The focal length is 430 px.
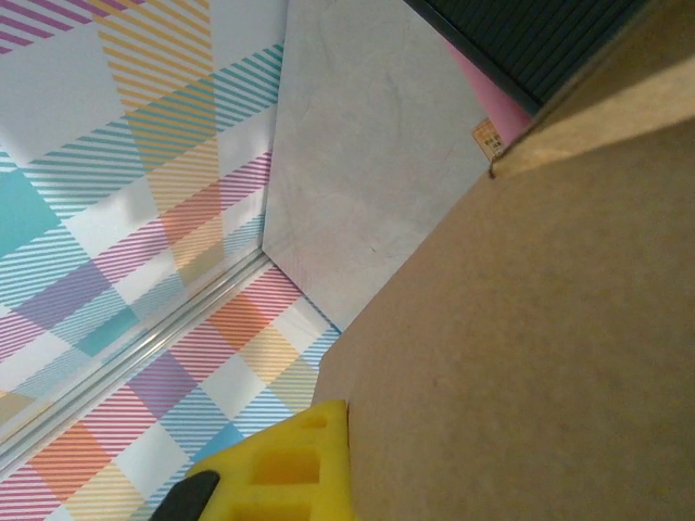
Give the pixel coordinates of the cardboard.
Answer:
[521,347]

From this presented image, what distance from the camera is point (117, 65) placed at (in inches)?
12.08

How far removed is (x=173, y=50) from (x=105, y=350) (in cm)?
53.0

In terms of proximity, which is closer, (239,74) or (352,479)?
(352,479)

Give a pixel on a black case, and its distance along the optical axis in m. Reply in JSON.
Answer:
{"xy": [521, 45], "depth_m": 0.194}

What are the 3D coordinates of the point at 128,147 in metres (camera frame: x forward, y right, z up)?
(0.378, -0.191, 0.103)

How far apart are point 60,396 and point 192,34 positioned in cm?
63.4

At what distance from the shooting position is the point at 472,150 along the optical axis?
0.333 m

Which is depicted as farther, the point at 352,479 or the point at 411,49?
the point at 411,49

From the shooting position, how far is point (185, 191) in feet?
1.654

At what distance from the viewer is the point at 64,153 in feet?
1.090

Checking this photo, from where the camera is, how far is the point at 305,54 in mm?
400

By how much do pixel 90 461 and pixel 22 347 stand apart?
0.300m

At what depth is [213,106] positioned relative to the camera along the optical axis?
0.422 meters

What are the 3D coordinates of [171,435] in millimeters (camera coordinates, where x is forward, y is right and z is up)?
(734, -297, -301)

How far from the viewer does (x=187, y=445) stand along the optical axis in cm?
73.3

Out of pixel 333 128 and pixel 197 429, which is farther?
pixel 197 429

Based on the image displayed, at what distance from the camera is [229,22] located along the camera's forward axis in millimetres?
352

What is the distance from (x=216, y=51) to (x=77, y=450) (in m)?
0.675
